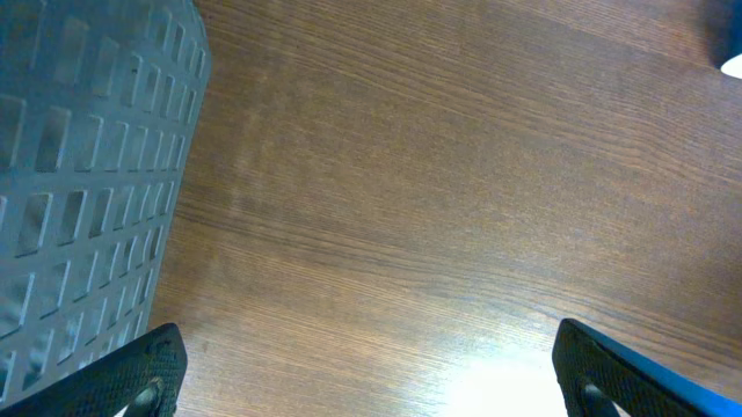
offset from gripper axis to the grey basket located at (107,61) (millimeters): 123 left; 57 up
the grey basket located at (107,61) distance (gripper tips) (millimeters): 179
